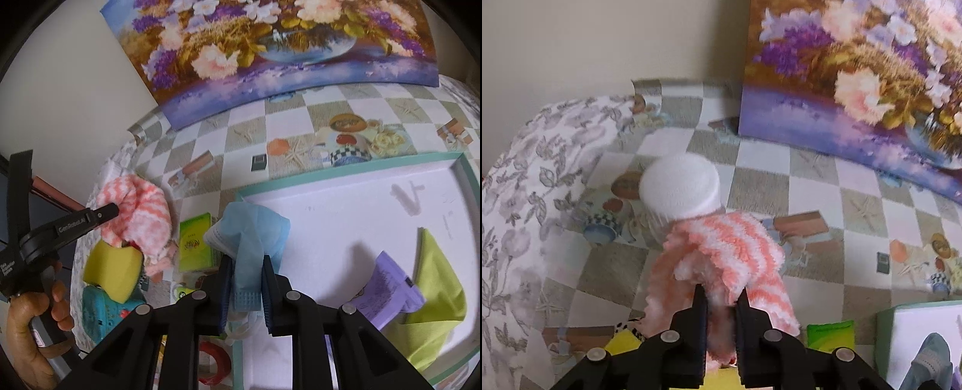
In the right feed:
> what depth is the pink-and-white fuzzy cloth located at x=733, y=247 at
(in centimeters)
Maybe 11.7 cm.
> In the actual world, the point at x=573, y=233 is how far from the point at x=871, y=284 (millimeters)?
Around 335 mm.
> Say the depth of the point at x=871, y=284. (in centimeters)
It's 19.9 cm away.
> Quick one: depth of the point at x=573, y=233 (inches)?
9.1 in or so.
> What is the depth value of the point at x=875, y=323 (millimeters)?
The depth is 176 mm.
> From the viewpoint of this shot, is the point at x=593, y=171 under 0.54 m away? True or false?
True
